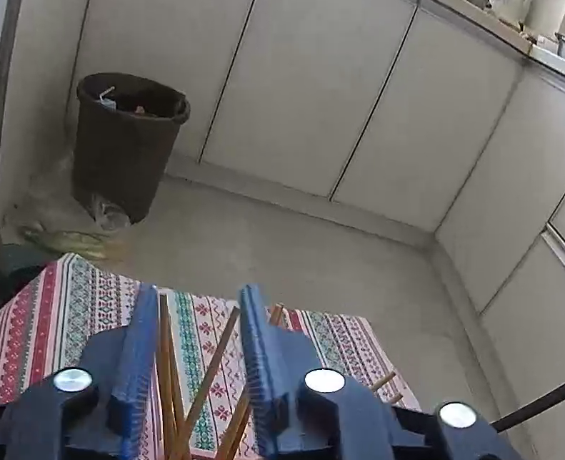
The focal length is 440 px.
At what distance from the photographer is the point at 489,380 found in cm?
103.0

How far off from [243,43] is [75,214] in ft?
1.88

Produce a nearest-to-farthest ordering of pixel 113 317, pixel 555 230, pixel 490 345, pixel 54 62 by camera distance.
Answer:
pixel 113 317 < pixel 54 62 < pixel 555 230 < pixel 490 345

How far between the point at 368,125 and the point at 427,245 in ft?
1.64

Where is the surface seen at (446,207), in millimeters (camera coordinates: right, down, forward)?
(534, -62, 1363)

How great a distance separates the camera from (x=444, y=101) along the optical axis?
1.15 m

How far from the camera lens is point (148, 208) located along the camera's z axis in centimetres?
104.0

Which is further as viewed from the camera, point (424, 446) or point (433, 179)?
point (433, 179)

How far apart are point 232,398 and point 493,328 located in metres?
0.87

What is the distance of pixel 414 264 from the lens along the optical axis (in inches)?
54.74

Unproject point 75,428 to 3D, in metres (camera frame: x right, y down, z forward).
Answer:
(-0.035, 0.037, 0.067)

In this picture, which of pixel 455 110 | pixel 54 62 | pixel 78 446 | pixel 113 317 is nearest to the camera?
pixel 78 446

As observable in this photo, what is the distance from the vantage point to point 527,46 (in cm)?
105.7

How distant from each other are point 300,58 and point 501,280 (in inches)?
30.70

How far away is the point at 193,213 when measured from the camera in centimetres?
114.3

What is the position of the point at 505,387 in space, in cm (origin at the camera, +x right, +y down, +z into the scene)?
(57.1, 39.6, 95.6)

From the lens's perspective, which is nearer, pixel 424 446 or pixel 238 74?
pixel 424 446

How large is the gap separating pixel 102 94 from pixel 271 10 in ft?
1.49

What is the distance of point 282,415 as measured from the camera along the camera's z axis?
81mm

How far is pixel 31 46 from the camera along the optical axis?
0.67 m

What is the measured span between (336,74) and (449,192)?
0.54 meters

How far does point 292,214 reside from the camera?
1332 millimetres

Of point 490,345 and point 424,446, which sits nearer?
point 424,446
